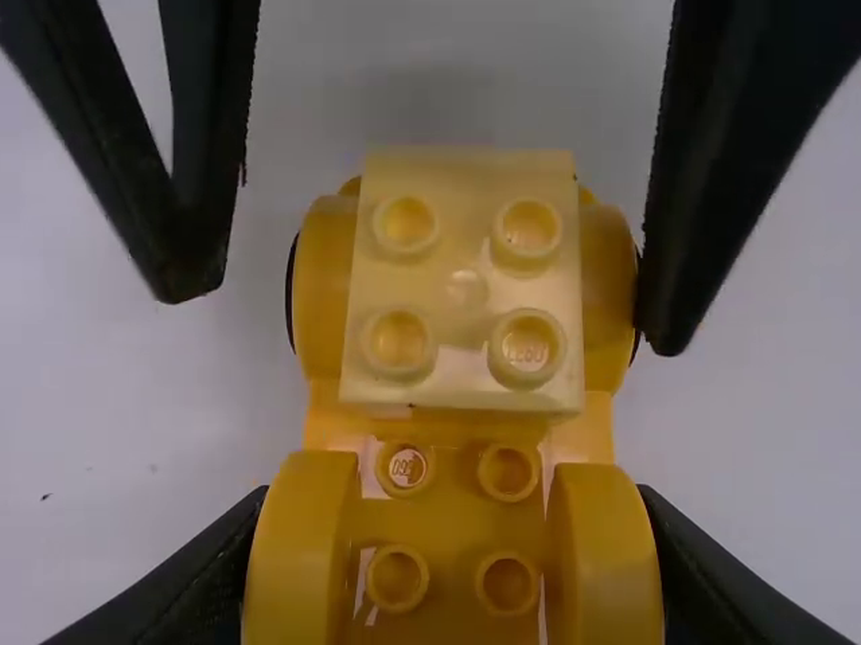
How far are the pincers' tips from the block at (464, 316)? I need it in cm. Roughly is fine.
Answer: about 4 cm
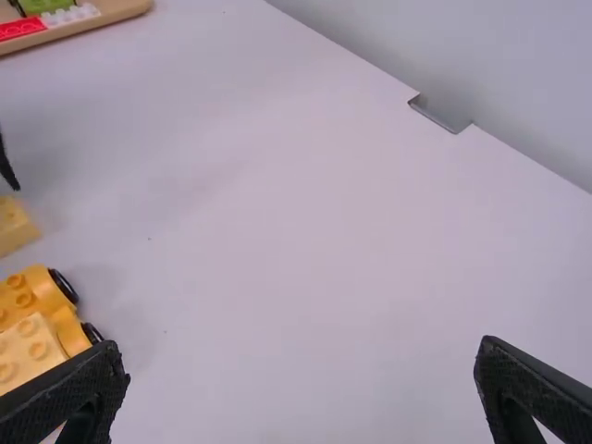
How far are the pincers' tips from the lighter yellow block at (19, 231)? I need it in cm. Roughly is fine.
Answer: about 26 cm
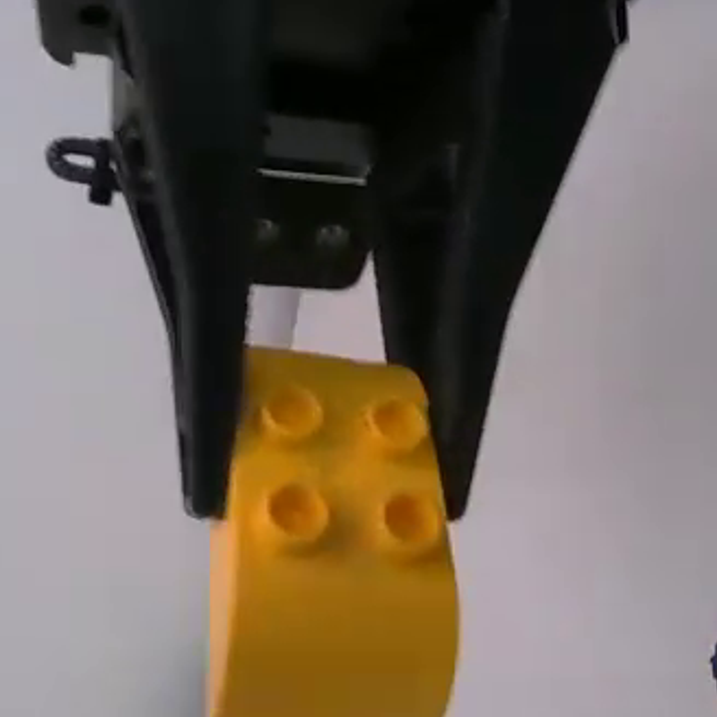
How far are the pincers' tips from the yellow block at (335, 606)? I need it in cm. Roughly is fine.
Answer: about 1 cm
